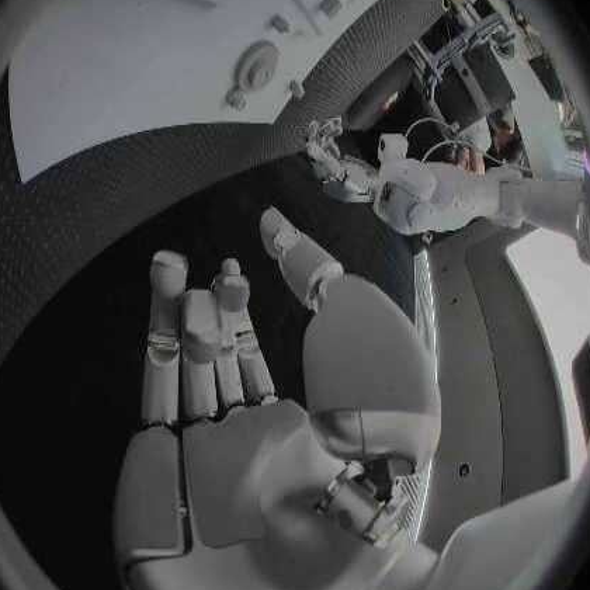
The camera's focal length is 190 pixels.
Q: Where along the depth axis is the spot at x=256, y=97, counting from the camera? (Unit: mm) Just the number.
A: 221
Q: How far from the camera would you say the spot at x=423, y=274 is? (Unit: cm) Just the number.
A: 256.6
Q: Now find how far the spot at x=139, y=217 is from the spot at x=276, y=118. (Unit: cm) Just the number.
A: 29.9
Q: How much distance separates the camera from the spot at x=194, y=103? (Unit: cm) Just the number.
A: 14.8
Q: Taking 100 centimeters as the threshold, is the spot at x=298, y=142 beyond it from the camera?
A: no
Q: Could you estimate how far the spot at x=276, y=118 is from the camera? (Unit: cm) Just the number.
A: 32.3
